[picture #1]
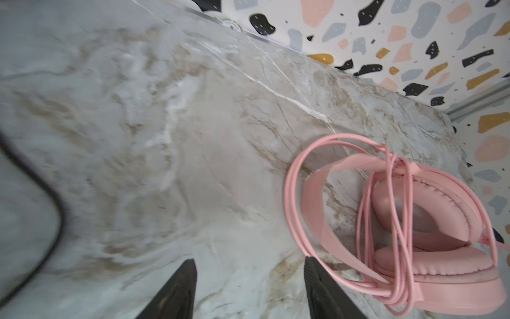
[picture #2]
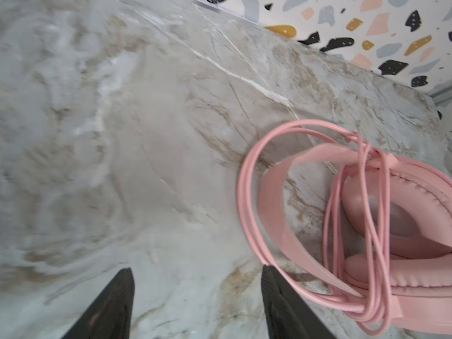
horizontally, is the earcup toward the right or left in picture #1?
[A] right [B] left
A
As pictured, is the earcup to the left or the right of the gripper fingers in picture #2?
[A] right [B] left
A
